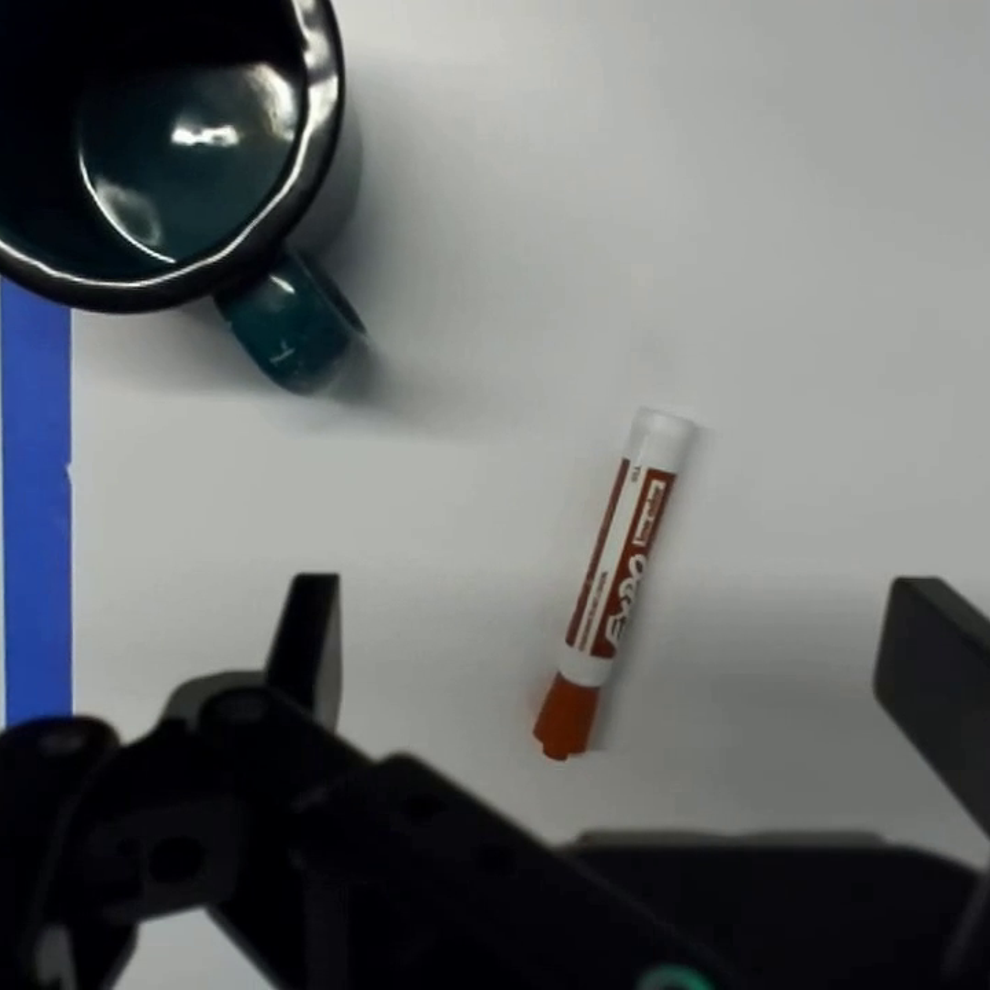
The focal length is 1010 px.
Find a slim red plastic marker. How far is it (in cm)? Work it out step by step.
Position in the image: (615, 593)
Endpoints: (552, 759), (669, 414)
Size in pixels = √((669 − 552)² + (759 − 414)²) = 364 px
True size ≈ 12.4 cm
Depth = focal length × true size ÷ size in pixels = 1010 × 12.4 ÷ 364 = 34.4 cm
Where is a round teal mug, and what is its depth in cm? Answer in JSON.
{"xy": [138, 158], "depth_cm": 31.5}
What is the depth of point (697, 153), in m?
0.319
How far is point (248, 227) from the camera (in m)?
0.237
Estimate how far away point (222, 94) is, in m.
0.310
